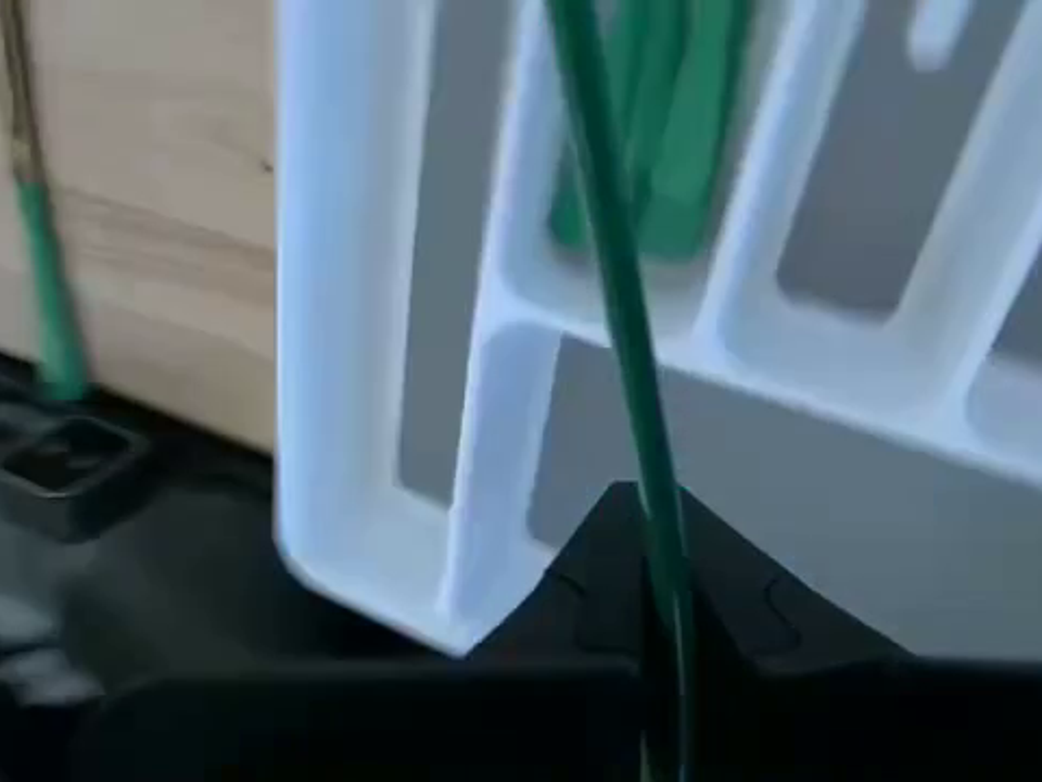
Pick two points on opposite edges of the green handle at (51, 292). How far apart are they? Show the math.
True size ≈ 9.7 cm
Edges: (36, 183), (67, 400)
Size in pixels = sqrt((67 - 36)^2 + (400 - 183)^2) = 219 px
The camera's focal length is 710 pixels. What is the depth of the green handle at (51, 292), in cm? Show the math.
Distance from the camera = focal length * true size / size in pixels = 710 * 9.7 / 219 = 31.4 cm
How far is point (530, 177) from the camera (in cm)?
18.5
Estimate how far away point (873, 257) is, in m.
0.197
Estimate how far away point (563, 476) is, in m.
0.256
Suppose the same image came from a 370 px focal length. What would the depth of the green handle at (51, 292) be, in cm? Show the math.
Distance from the camera = focal length * true size / size in pixels = 370 * 9.7 / 219 = 16.4 cm
